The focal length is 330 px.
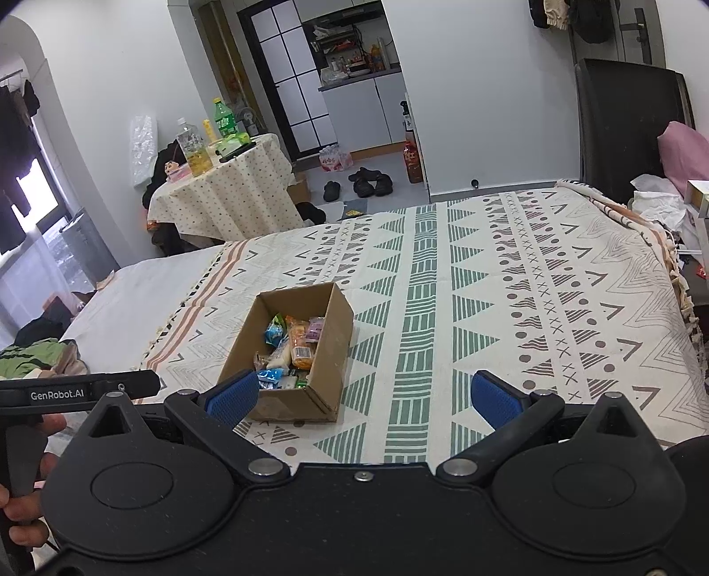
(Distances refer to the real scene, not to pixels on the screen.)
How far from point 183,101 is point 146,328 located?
150.6 cm

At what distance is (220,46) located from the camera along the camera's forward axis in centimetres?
250.9

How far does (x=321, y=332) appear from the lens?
43.7 centimetres

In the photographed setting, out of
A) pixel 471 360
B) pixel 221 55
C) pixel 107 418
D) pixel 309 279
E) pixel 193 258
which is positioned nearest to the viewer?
pixel 107 418

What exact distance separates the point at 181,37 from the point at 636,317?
2.313 m

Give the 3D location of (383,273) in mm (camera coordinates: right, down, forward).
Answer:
(41, -37, 680)

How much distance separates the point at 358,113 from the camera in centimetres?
259.7

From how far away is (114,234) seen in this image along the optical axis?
150.2 centimetres

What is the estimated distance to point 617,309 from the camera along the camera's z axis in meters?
0.409

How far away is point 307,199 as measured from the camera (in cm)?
230.3

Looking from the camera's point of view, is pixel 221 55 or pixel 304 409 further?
pixel 221 55

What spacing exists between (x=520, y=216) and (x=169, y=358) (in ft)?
2.847

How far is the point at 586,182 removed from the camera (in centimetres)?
70.9

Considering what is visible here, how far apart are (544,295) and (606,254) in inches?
6.63

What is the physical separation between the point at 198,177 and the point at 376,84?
2.053 metres

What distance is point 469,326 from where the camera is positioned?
1.622 ft

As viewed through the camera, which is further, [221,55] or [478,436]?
[221,55]

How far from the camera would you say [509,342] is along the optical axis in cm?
44.7

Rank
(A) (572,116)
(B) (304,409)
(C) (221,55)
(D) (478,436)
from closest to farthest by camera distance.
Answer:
(D) (478,436)
(B) (304,409)
(A) (572,116)
(C) (221,55)

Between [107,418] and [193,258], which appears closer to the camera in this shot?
[107,418]

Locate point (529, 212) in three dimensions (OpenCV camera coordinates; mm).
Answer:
(385, -183, 683)

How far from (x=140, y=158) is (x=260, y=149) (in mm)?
1081

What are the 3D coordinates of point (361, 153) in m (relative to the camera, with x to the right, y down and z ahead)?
(-0.019, -1.243, 2.830)
